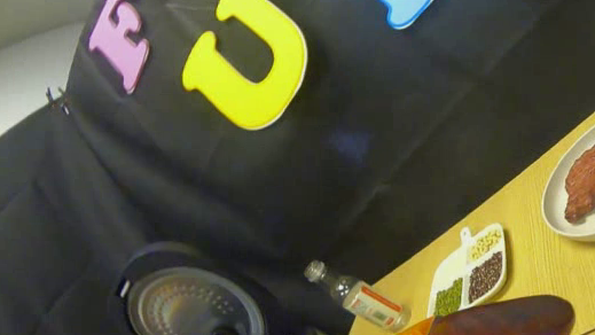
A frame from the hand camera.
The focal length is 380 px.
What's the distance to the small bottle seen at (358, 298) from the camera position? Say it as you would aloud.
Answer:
sixty centimetres
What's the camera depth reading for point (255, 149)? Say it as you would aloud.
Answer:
eighty-five centimetres
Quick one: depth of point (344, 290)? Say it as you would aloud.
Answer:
sixty-one centimetres
